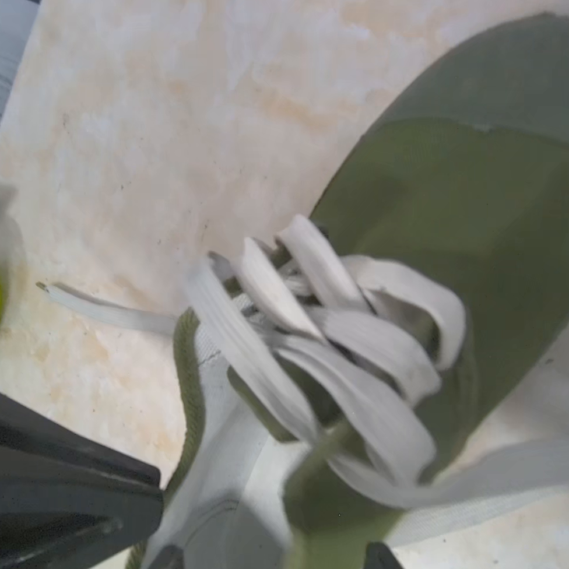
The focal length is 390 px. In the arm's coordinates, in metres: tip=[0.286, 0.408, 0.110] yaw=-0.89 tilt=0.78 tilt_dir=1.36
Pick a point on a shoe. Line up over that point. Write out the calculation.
Shoe: at (478, 229)
Where the gripper would land: (389, 470)
Error right in the image ≈ 0.044 m
Error up in the image ≈ 0.079 m
Image right, in the arm's axes = (cos(yaw), sin(yaw)) = (cos(-0.89), sin(-0.89)) = (0.629, -0.777)
Image up, in the arm's axes = (-sin(yaw), cos(yaw)) = (0.777, 0.629)
Move = error right × image right + error up × image up = 0.044 × (0.629, -0.777) + 0.079 × (0.777, 0.629) = (0.089, 0.016) m
Goal = tip + move = (0.286, 0.408) + (0.089, 0.016) = (0.375, 0.424) m
Distance to move = √(0.089² + 0.016²) = 0.090 m
Lined up before moving (within 0.02 m)? 0.090 ≥ 0.02, so no
